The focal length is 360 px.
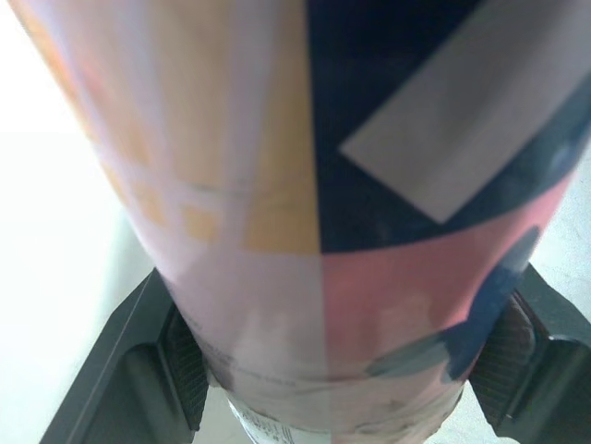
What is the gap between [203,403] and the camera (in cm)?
7.2

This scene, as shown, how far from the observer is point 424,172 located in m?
0.042

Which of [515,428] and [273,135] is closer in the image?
[273,135]

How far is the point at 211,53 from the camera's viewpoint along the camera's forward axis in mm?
35

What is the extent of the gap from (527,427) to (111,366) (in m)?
0.070

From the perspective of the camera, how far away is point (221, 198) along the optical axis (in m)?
0.045

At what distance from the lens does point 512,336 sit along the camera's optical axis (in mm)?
61

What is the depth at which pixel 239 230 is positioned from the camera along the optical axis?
0.047 meters

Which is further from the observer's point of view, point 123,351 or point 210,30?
point 123,351

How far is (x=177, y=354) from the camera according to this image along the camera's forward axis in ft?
0.205

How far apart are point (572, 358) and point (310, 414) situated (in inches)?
1.64

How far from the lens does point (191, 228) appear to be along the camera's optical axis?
0.050 m

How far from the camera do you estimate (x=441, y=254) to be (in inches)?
1.95

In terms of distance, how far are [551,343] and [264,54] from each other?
0.059 metres

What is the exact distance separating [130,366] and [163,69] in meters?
0.046

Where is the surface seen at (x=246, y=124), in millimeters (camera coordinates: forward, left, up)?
(38, 5, 10)

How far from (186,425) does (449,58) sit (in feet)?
0.239

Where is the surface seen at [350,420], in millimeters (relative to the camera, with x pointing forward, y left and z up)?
(60, -9, -33)

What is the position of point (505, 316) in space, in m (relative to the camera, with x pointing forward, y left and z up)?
(0.062, -0.036, -0.017)

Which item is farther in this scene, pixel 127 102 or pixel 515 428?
pixel 515 428

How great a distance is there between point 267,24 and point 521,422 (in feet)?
0.241
